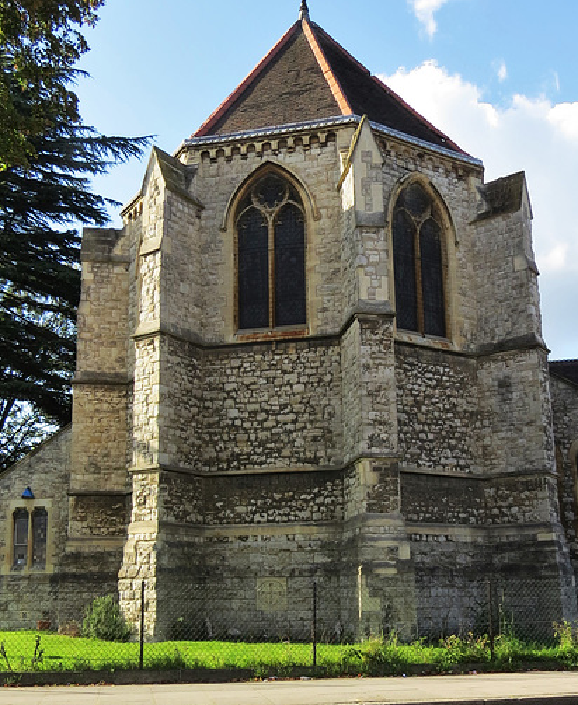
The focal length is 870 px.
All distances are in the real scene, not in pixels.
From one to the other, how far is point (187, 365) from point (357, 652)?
25.4 ft

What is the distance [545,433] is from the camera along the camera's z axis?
17.8 metres

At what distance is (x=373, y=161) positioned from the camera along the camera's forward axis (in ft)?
56.7

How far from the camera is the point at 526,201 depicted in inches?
763

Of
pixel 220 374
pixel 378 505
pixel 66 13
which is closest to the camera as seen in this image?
pixel 66 13

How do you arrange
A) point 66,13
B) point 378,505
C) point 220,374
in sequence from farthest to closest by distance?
point 220,374
point 378,505
point 66,13

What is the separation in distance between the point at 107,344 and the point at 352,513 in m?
7.50

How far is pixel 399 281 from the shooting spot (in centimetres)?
1868

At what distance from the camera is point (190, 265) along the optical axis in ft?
60.7

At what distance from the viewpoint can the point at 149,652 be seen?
12.5m

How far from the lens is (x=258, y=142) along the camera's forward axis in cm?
1892

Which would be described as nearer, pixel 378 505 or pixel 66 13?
pixel 66 13

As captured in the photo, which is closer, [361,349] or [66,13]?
[66,13]

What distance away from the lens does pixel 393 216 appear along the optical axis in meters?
18.7

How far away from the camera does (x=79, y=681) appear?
36.0 ft

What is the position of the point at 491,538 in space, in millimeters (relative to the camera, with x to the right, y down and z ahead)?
(4182, 3847, 17842)

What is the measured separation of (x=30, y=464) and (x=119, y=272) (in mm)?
5131

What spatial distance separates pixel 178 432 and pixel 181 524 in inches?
71.1

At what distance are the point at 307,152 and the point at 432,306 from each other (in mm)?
4333

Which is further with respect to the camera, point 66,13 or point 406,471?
point 406,471

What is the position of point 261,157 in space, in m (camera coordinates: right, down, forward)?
(-0.60, -4.27, 18.92)

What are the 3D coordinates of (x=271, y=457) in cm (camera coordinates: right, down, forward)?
(-35, 213, 1756)

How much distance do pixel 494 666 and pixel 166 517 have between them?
23.2ft
